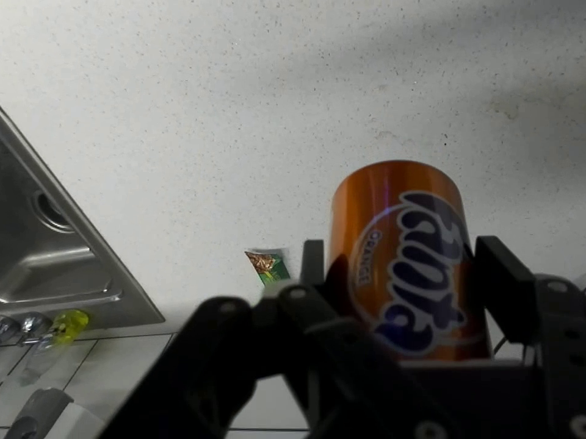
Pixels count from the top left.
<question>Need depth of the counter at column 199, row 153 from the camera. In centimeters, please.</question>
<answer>62.0 cm</answer>
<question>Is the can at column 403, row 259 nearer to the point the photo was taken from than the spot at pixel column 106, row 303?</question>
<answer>yes</answer>
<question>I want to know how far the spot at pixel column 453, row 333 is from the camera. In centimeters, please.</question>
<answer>12.5 cm</answer>
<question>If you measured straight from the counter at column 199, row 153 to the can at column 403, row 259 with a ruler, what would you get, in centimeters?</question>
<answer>51.8 cm</answer>
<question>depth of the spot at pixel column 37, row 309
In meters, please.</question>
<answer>0.926 m</answer>
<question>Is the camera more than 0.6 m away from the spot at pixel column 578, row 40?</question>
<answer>no</answer>
